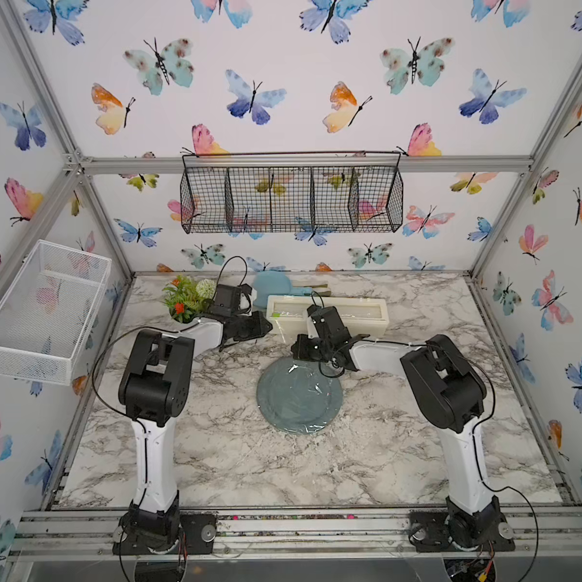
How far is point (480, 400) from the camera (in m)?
0.579
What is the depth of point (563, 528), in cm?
76.9
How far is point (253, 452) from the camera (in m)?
0.862
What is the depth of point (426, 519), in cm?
76.2
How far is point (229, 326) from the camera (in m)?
0.814
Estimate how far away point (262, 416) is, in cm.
90.0
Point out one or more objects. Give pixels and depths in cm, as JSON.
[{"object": "aluminium front rail", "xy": [30, 533], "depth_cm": 76.5}]
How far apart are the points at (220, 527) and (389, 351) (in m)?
0.509
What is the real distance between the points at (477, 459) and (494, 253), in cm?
79.3
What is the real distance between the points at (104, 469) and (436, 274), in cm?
112.1
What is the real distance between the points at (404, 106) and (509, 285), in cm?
61.4
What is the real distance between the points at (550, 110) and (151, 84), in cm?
93.1
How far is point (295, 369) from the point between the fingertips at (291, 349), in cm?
7.2
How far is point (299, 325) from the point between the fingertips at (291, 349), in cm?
7.3
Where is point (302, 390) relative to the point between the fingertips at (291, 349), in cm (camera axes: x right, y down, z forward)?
2.7, 9.6, -8.8
